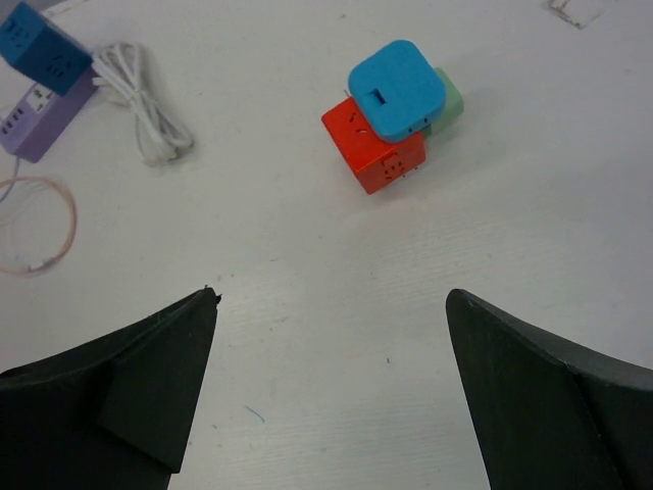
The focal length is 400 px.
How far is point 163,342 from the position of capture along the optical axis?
105 millimetres

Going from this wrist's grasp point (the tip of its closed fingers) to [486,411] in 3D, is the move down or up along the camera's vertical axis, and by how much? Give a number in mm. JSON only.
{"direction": "down", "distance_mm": 27}

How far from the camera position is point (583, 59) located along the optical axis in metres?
0.342

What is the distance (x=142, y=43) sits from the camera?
48.7 centimetres

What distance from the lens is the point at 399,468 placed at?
0.330 m

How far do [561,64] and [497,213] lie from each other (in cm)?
14.4

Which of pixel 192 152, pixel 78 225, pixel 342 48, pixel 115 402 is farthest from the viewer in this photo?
pixel 78 225

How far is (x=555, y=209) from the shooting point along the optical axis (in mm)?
329

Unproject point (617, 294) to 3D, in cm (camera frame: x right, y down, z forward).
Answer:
(21.9, 3.3, 30.7)

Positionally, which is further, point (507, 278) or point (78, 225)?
point (78, 225)

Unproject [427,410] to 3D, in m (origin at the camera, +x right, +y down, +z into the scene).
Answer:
(0.076, 0.132, 0.331)

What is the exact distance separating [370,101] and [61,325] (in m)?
0.420

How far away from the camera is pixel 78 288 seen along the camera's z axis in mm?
453

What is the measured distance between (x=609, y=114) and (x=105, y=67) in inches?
19.91

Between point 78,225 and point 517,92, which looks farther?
point 78,225

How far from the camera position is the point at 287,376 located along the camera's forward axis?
369mm

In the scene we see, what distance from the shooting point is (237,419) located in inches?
14.79

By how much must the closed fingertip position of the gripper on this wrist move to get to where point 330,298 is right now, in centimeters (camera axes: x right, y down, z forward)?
(-0.3, 2.5, 22.0)

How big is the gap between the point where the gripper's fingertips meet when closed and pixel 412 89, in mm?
190

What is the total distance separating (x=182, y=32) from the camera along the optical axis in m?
0.472

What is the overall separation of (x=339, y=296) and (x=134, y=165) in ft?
0.947

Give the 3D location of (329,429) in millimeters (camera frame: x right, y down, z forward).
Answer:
(-5, 156, 351)

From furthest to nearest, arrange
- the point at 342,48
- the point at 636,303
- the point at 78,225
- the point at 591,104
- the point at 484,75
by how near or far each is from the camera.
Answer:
1. the point at 78,225
2. the point at 342,48
3. the point at 484,75
4. the point at 591,104
5. the point at 636,303

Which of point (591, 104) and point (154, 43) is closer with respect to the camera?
point (591, 104)

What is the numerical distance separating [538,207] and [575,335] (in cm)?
10.6

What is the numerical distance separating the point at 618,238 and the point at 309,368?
0.277 meters

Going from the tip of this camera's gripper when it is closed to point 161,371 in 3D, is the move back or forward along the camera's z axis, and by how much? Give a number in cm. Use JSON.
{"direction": "back", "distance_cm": 4.6}
